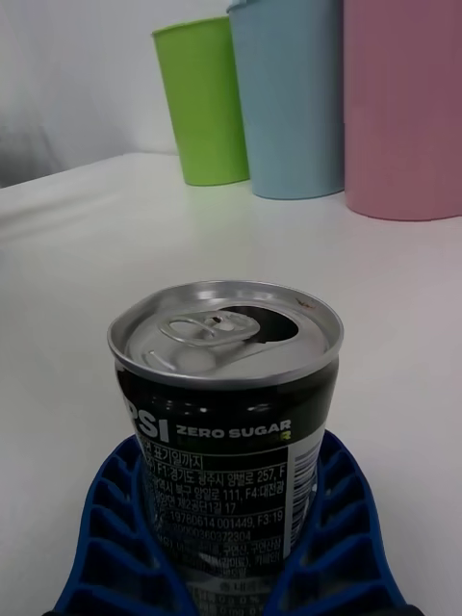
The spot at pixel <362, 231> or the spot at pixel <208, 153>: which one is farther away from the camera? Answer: The spot at pixel <208, 153> sits farther back.
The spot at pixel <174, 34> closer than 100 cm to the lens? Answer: Yes.
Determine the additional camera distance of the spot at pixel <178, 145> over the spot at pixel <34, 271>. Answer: by 21 cm
